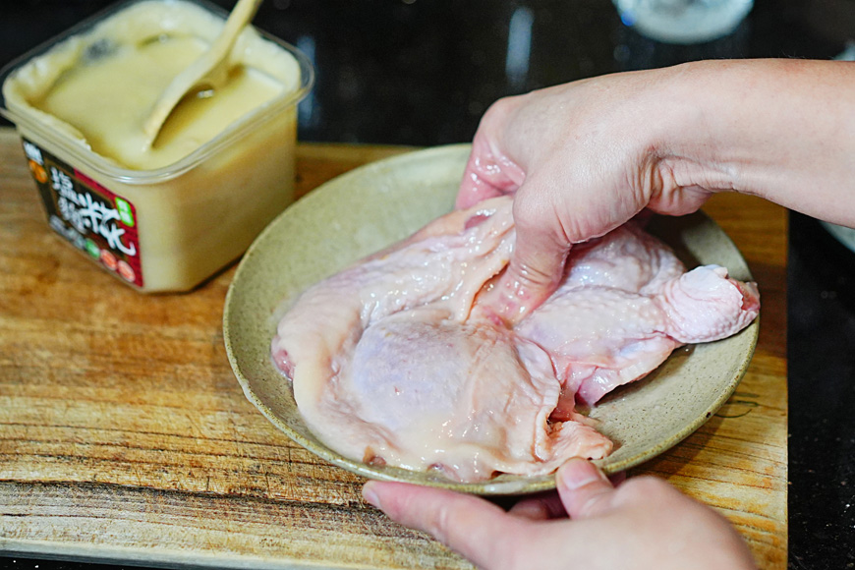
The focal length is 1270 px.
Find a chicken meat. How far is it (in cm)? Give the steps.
Position in the image: (484, 370)
Edge pixels: (288, 377), (756, 299)
Size in the image = √((756 - 288)² + (377 - 299)²) = 474 px
Physical size ≈ 20.6 cm
Distance from the camera = focal length × physical size / size in the image = 1270 × 20.6 / 474 = 55.2 cm
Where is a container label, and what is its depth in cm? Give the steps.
Position in the image: (88, 213)
Edge pixels: (24, 141), (142, 286)
Size in the image = √((142 - 24)² + (286 - 141)²) = 187 px
Physical size ≈ 9.1 cm
Distance from the camera = focal length × physical size / size in the image = 1270 × 9.1 / 187 = 61.8 cm
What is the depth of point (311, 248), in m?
0.633
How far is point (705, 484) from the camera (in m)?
0.543
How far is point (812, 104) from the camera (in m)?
0.480
